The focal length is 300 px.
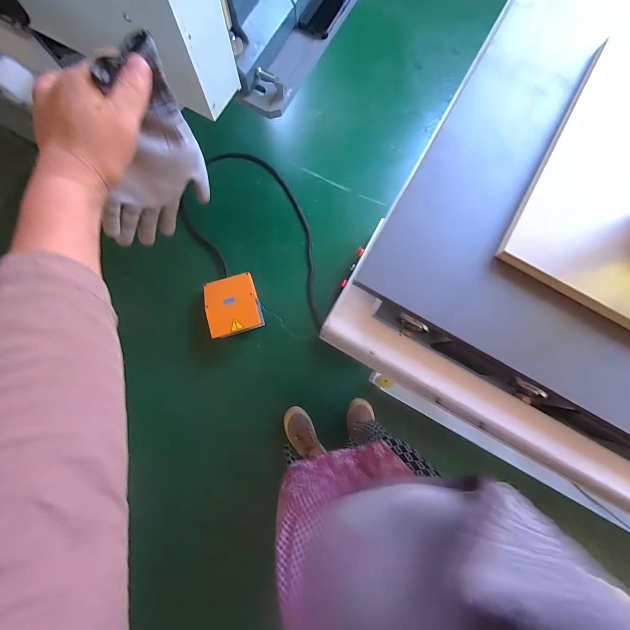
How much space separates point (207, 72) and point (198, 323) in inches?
31.90

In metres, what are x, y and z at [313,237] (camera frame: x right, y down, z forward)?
(-0.006, -0.316, 1.230)

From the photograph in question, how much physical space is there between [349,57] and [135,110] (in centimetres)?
145.1

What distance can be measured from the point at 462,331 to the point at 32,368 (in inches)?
15.42

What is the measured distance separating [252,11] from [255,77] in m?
0.110

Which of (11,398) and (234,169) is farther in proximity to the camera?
(234,169)

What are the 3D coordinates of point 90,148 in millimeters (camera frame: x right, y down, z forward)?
(-170, -126, 229)

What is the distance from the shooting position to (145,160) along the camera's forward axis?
0.291 metres

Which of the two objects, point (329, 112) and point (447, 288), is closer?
point (447, 288)

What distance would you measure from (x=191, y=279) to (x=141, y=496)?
727 mm

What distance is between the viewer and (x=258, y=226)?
1262 millimetres

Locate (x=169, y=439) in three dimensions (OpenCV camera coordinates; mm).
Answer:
(-496, 424, 1028)

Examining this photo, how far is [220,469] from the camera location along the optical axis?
44.77 inches

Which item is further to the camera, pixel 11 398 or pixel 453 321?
pixel 453 321

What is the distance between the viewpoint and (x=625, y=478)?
1.196ft

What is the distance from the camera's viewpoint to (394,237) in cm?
36.6

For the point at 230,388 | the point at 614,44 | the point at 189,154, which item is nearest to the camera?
the point at 189,154

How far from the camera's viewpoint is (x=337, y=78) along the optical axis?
51.59 inches

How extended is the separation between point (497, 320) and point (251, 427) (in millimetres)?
1083

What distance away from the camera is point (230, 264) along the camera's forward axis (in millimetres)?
1198

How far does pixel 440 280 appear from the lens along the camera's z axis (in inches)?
14.55

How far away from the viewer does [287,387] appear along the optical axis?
1246 mm

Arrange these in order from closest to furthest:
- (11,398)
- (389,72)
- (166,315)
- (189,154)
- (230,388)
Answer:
(11,398)
(189,154)
(166,315)
(230,388)
(389,72)
